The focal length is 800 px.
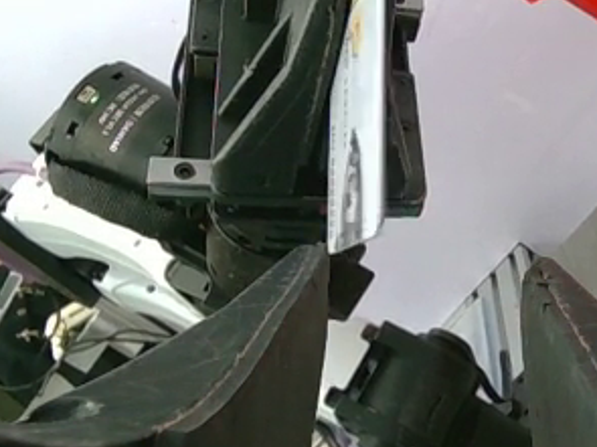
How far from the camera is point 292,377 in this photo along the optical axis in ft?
0.38

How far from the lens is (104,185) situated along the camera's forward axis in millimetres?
333

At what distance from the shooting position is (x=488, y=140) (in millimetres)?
761

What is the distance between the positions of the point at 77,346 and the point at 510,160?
0.50 meters

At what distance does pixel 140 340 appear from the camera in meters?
0.87

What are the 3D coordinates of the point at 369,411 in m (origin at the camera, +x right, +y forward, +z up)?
(0.044, 0.491, -0.114)

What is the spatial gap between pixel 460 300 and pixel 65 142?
58.8cm

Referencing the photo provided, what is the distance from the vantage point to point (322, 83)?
179mm

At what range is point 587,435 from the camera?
0.08m

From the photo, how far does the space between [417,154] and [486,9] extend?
0.53m

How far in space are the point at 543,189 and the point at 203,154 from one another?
58.5cm

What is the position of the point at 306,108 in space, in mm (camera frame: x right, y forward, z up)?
(2, 188, 27)

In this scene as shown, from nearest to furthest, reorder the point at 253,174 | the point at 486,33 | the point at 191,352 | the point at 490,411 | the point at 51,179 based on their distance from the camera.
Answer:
the point at 191,352 < the point at 253,174 < the point at 51,179 < the point at 490,411 < the point at 486,33

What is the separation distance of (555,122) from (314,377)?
0.66m

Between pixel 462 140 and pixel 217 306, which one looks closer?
pixel 217 306

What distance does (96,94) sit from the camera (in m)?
0.33

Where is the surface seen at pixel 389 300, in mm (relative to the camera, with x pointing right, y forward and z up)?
(99, 856, -82)

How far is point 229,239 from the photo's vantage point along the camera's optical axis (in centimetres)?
30.1

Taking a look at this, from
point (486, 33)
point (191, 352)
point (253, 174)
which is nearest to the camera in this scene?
point (191, 352)

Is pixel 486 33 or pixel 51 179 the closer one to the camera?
pixel 51 179

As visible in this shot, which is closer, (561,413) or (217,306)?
(561,413)

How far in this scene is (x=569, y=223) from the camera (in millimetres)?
781

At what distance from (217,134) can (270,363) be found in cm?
13.5
